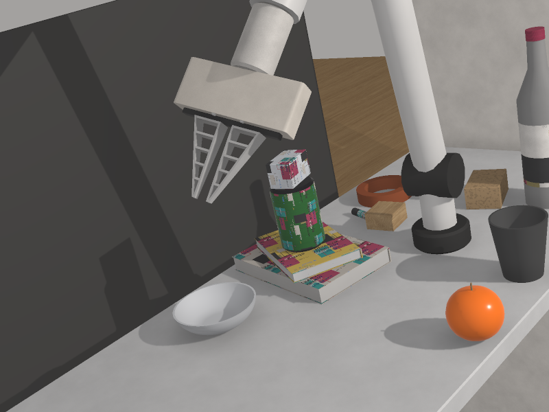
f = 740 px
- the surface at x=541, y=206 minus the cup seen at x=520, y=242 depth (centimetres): 24.2
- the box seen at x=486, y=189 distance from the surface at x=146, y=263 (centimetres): 69.9
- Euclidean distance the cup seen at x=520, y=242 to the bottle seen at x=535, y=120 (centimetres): 28.0
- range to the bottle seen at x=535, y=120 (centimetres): 121.8
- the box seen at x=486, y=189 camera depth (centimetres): 130.6
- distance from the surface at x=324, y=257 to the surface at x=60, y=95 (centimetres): 58.2
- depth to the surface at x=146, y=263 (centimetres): 154.8
